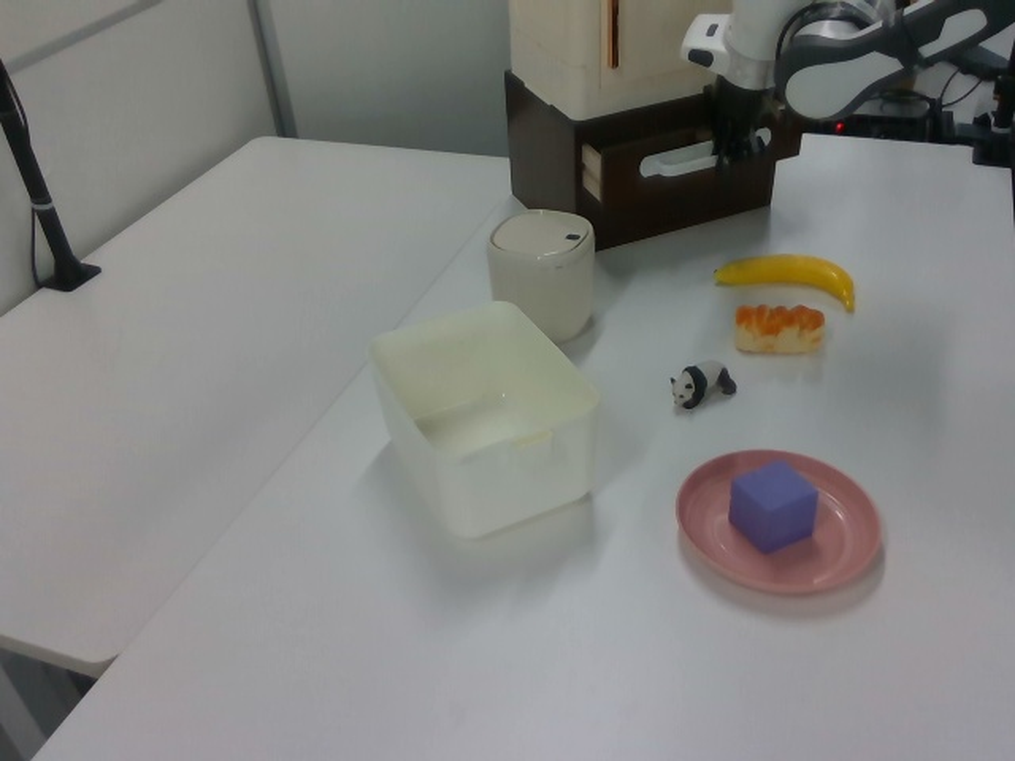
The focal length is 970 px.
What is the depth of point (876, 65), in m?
0.991
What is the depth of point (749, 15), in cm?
109.2
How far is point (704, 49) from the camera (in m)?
1.169
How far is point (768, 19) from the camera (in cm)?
108.4
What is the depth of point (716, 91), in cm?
123.2
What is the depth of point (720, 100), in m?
1.228
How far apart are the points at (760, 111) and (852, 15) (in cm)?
20.8
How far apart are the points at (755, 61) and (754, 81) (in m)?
0.033
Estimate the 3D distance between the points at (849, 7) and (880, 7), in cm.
4.1
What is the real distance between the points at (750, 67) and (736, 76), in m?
0.026
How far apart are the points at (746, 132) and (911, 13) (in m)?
0.314
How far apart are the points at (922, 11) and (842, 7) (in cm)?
11.4
